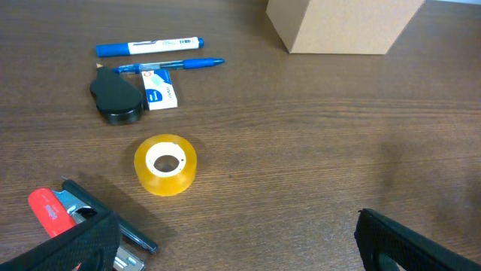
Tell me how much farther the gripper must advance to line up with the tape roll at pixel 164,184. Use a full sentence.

The tape roll at pixel 164,184 lies ahead of the gripper tips, along the gripper axis, by 97 mm.

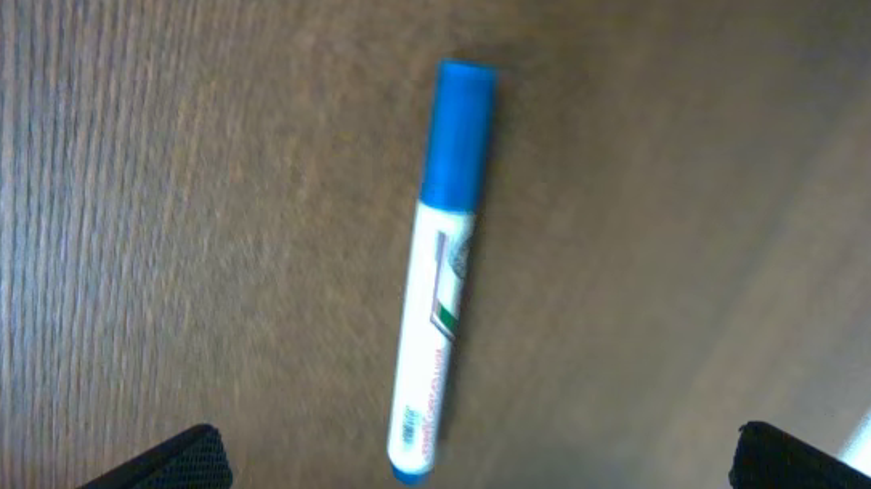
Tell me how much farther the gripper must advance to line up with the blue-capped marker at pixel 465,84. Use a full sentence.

The blue-capped marker at pixel 465,84 lies ahead of the gripper tips, along the gripper axis, by 73 mm.

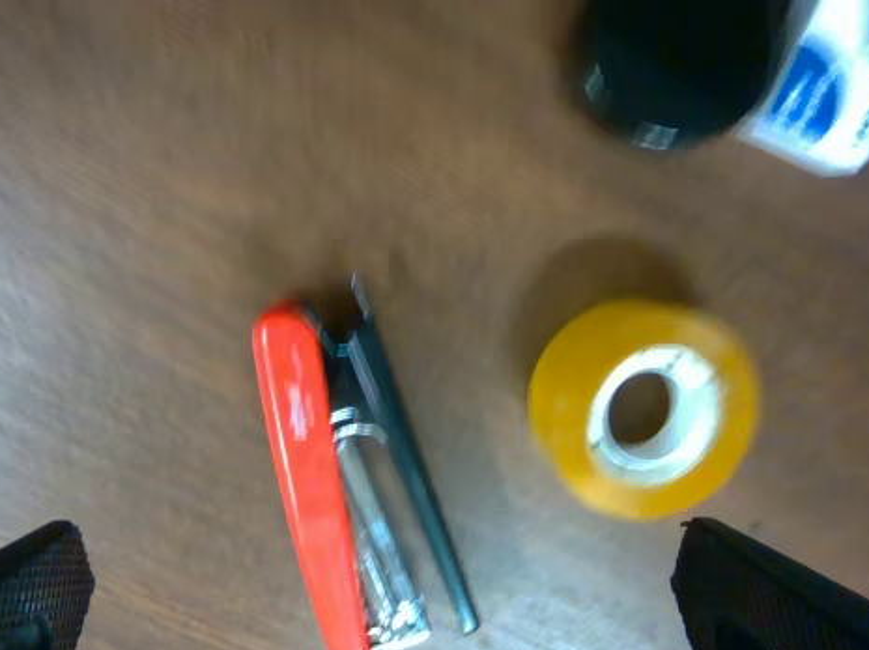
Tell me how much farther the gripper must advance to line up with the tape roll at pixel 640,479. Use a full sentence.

The tape roll at pixel 640,479 lies ahead of the gripper tips, along the gripper axis, by 53 mm.

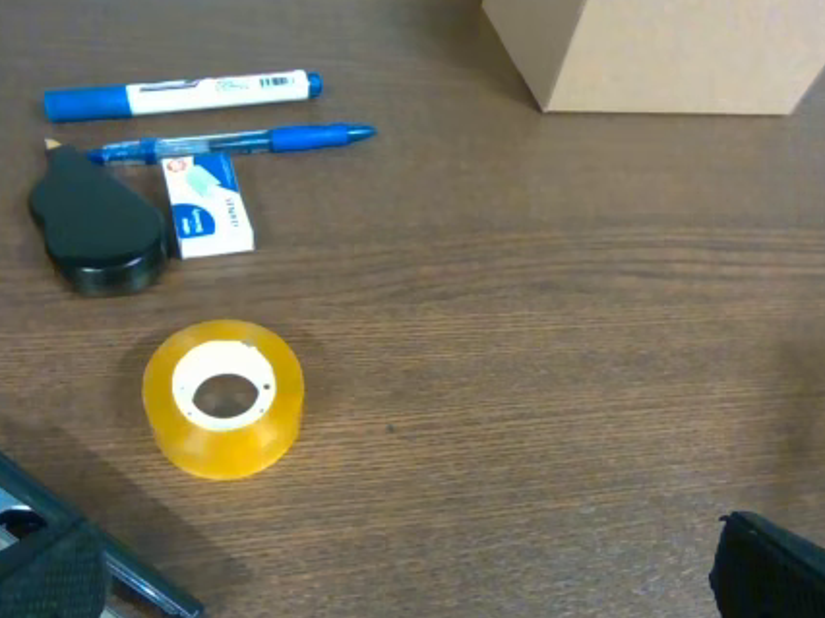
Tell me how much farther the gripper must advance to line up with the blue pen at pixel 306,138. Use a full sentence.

The blue pen at pixel 306,138 lies ahead of the gripper tips, along the gripper axis, by 259 mm.

